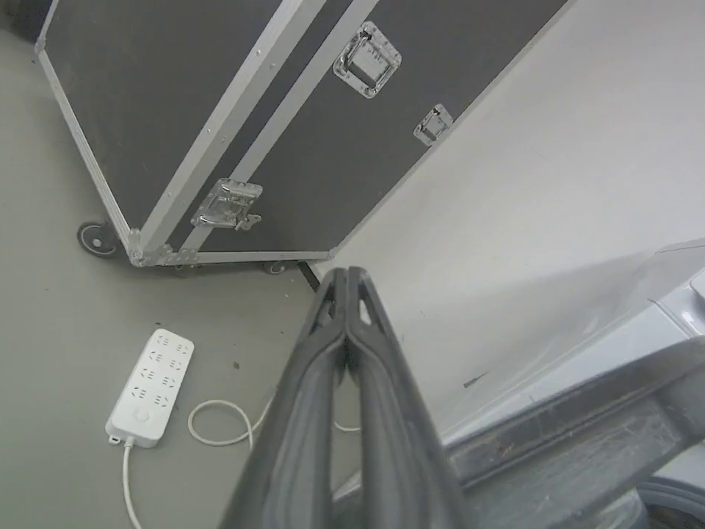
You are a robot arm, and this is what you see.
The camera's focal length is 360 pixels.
1. Let me know the depth of the surface at (182, 292). Measure in cm. A rough figure will do. Digits only.
98
2. Could you check if the white power strip at (149, 389) is closer to the camera than 30 cm? (yes/no)
no
3. Determine the distance from the white power strip at (149, 389) to the black flight case at (237, 109). Measure in cm. A rough figure will do. Digits only.
57
4. In this photo, does the black flight case at (237, 109) lie less than 40 cm from the point the shot was taken from? (yes/no)
no
5. dist the surface at (354, 139) to the surface at (435, 264)? Measure in cm. A rough figure will do. Digits only.
49
6. What's the camera depth reading for the surface at (243, 24)? Measure in cm. A rough figure will do. Digits only.
63
7. Ranking the surface at (297, 282) and the surface at (224, 368) by distance from the camera, which comes out farther?
surface at (297, 282)
